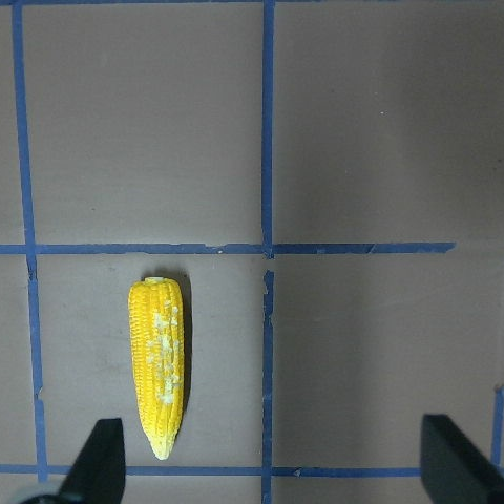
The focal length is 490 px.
finger-to-corn at 154,301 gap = 301 millimetres
